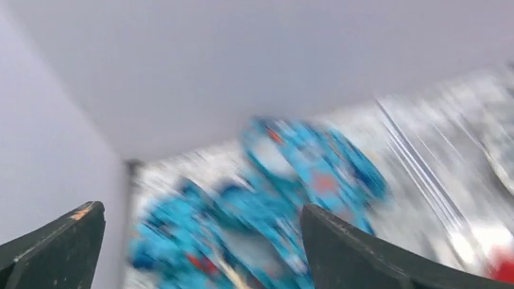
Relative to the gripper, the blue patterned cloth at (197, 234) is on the left.
